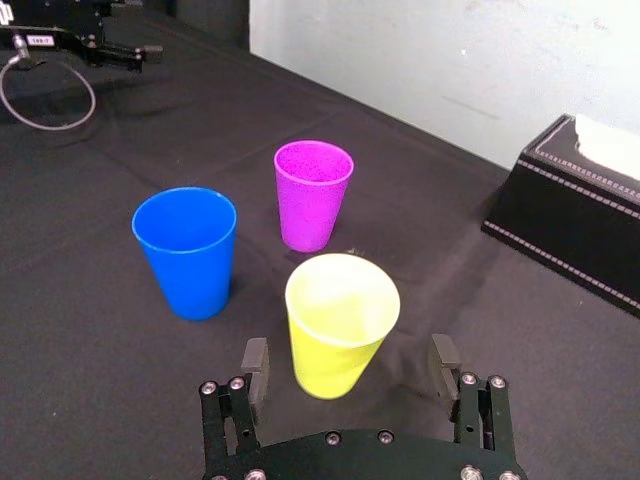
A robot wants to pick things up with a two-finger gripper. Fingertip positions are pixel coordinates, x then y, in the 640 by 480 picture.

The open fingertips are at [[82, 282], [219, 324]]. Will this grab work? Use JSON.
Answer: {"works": false, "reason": "slips"}

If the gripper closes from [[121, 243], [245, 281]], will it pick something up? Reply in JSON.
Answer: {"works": true}

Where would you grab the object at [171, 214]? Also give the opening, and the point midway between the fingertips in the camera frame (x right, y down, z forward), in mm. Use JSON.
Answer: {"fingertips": [[123, 260], [252, 241]], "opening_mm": 85, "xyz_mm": [-90, 3, 267]}

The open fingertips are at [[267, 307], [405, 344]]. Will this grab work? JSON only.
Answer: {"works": true}

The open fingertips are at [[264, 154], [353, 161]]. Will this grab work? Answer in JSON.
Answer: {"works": false, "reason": "misses"}

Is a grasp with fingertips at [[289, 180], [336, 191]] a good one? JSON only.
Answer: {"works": false, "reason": "too_narrow"}

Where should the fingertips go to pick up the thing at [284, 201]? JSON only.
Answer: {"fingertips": [[260, 183], [359, 196]]}

